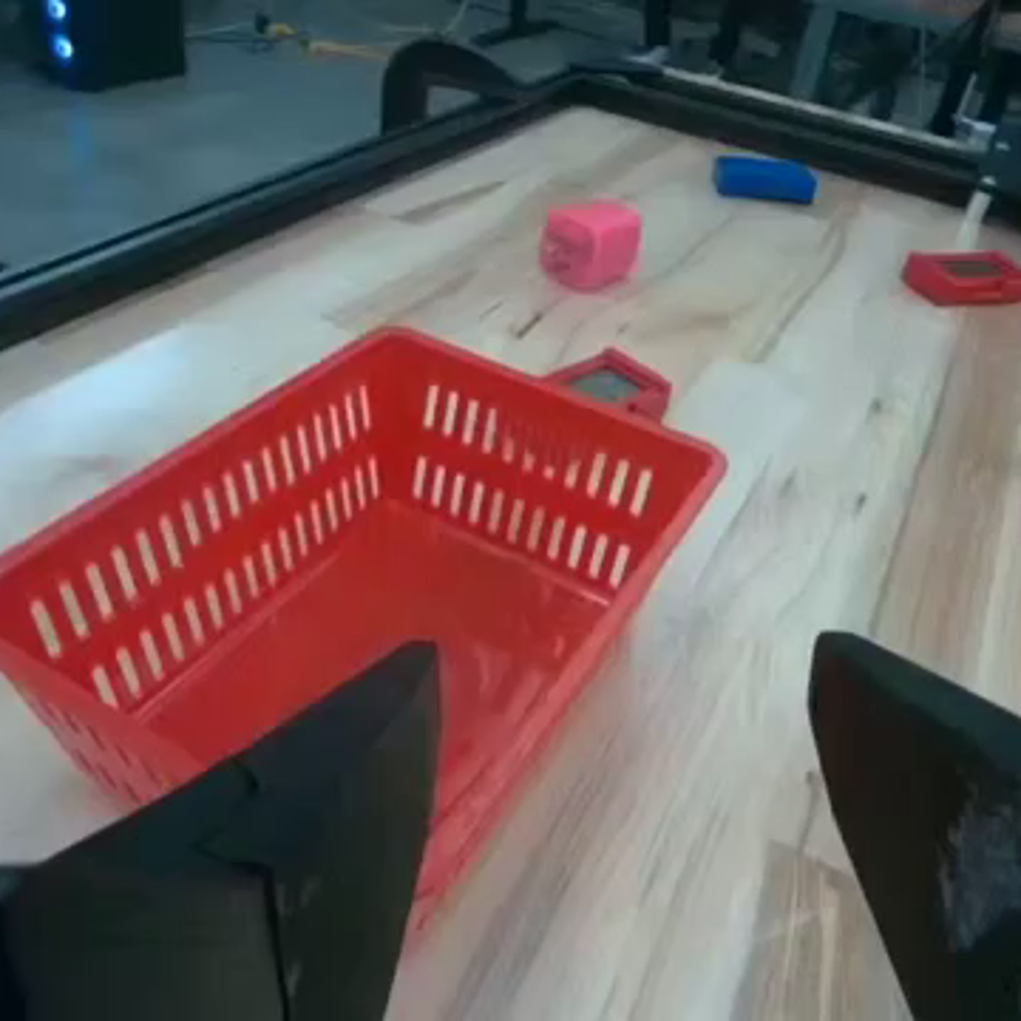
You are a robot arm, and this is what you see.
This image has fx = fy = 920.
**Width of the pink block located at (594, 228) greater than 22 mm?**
Yes

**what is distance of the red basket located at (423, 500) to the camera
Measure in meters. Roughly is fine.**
0.29 m

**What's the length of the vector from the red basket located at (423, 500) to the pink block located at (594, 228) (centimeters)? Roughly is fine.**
20 cm

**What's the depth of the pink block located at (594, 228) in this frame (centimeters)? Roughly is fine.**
43 cm

